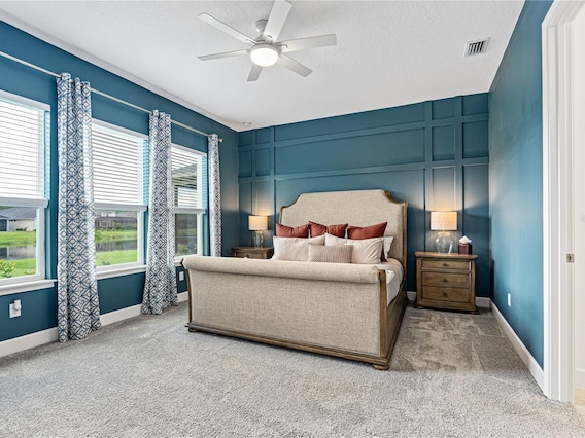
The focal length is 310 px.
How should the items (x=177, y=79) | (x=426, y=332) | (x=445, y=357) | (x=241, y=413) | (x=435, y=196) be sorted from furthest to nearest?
(x=435, y=196) → (x=177, y=79) → (x=426, y=332) → (x=445, y=357) → (x=241, y=413)

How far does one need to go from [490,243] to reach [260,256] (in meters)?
3.29

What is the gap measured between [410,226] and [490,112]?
1.77 m

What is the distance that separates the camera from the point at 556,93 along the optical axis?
1.94 m

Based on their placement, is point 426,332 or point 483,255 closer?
point 426,332

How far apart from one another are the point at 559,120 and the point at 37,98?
4.11m

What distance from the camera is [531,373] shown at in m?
2.25

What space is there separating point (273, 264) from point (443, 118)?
3422 mm

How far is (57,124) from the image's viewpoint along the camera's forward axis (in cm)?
299

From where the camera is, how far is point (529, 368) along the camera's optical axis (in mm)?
2311

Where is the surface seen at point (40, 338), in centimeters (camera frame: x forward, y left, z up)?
(285, 232, -110)

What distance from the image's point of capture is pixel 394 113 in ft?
15.6

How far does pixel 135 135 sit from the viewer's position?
12.6ft

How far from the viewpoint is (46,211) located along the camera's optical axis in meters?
2.96

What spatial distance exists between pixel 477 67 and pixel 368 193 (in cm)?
201

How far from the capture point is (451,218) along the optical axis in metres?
4.09

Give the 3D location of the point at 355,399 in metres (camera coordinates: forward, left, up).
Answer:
(1.96, -0.39, -1.13)

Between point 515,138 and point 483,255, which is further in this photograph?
point 483,255

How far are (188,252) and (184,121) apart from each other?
1987 millimetres

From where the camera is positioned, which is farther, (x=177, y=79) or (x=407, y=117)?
(x=407, y=117)

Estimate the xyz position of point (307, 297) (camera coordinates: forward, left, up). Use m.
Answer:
(2.59, -0.12, -0.65)

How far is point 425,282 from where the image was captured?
401 cm

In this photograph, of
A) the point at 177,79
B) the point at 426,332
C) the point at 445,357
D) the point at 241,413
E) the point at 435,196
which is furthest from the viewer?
the point at 435,196
